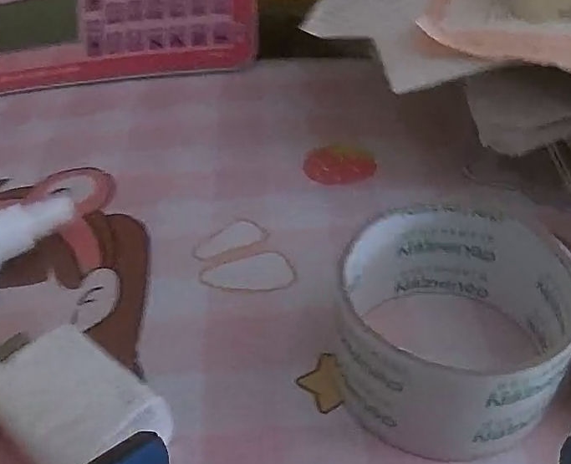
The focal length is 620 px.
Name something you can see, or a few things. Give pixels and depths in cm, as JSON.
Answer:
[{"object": "tape roll", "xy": [458, 327], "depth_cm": 23.2}]

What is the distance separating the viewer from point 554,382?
17.6 cm

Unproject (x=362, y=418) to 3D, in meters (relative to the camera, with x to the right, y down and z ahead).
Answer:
(0.024, 0.060, 0.196)

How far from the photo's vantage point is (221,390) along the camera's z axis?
0.214m

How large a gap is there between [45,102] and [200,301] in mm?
232

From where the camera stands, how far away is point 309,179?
31.3 cm

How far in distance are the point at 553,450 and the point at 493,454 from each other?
2.1 centimetres

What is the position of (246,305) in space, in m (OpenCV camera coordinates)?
(-0.016, 0.029, 0.246)

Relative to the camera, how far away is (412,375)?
168mm

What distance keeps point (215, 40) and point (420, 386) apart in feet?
1.011

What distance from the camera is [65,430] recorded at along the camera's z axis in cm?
17.2

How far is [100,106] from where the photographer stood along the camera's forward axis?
0.390 meters

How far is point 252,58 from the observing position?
0.415 meters

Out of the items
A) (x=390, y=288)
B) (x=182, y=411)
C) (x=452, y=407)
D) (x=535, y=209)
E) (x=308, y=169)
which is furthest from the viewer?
(x=308, y=169)

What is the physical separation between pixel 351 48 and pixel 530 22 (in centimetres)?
20.2

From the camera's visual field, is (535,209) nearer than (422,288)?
No

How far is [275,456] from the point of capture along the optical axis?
0.631 ft

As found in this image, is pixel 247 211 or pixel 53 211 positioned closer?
pixel 53 211
